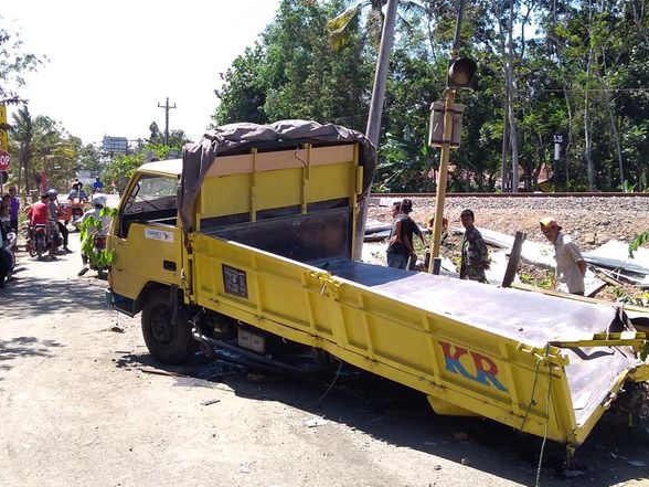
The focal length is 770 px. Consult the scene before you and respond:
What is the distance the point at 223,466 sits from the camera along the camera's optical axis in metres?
5.53

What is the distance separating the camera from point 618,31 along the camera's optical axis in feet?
112

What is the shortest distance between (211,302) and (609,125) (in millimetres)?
30422

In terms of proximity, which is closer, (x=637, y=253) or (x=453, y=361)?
(x=453, y=361)

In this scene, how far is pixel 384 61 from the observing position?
37.6 ft

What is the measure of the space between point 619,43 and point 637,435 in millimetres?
30791

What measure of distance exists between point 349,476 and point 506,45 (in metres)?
36.4

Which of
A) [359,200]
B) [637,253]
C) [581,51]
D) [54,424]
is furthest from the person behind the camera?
[581,51]

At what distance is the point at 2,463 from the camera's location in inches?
211

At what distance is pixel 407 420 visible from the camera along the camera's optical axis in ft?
21.4

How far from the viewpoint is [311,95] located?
38599 mm

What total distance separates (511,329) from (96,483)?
3313mm

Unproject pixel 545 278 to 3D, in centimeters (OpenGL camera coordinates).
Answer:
(367, -59, -1275)

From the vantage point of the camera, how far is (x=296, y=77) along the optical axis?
3985 centimetres

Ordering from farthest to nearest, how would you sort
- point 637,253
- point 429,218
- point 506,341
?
point 429,218, point 637,253, point 506,341

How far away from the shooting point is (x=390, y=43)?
11.5m

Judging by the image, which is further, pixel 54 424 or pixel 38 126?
pixel 38 126

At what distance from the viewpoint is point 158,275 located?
321 inches

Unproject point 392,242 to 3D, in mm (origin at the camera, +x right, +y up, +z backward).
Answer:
(891, 14, -10129)

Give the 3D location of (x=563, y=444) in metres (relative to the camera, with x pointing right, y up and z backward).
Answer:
(1.62, -1.36, -5.18)

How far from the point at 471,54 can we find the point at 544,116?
455 cm

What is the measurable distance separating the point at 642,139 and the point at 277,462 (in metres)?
31.4

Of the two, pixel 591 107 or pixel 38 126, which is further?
pixel 38 126
